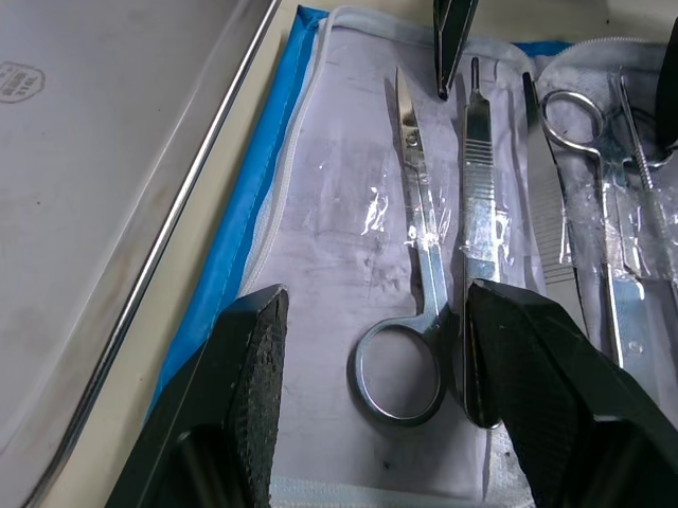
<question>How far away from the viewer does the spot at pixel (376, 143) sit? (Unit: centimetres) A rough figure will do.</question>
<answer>The camera is 13 cm from the spot at pixel (376, 143).</answer>
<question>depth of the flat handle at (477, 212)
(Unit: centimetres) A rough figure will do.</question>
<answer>Approximately 12 cm.</answer>
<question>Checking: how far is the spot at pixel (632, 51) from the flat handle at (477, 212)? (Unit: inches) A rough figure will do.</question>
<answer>Approximately 4 in.</answer>
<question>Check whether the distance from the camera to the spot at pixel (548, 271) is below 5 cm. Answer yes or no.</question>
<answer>No</answer>
